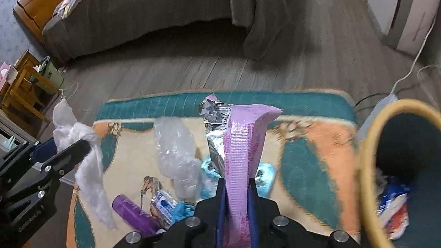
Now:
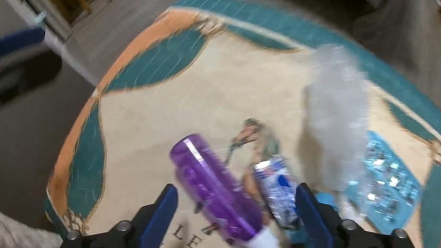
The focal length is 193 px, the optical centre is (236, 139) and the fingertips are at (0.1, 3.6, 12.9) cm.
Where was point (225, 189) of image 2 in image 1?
[141, 219]
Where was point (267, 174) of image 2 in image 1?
[156, 202]
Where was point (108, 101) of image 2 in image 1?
[82, 194]
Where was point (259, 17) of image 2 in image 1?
[137, 110]
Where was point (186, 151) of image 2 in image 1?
[120, 206]
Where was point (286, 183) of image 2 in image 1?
[166, 204]
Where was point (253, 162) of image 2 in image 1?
[152, 199]
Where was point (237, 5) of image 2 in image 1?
[127, 106]
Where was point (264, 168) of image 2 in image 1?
[155, 199]
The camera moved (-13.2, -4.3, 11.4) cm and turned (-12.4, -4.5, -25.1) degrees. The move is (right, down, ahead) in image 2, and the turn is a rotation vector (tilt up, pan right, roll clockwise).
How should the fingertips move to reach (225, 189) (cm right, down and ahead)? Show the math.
Match in image 1: (141, 219)
Lens distortion: too large to triangulate
Depth ≈ 13.2 cm
Right of the camera ≈ -0.8 cm
Down from the camera ≈ 3.6 cm
From the fingertips = (right, down, depth) - fingertips = (-0.8, 3.6, 13.2) - (0.1, 3.6, 12.9) = (-0.9, 0.0, 0.3) cm
Between the fingers? yes
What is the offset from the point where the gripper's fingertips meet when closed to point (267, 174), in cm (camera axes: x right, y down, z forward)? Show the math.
Match in image 1: (156, 202)
Lens distortion: too large to triangulate
Depth ≈ 14.7 cm
Right of the camera = (x - centre x) * depth / focal length = (267 - 236) * 14.7 / 193 = 2.4 cm
Down from the camera = (y - centre y) * depth / focal length = (174 - 139) * 14.7 / 193 = 2.7 cm
From the fingertips = (right, down, depth) - fingertips = (2.4, 2.7, 14.7) - (0.1, 3.6, 12.9) = (2.3, -0.9, 1.8) cm
Between the fingers? no
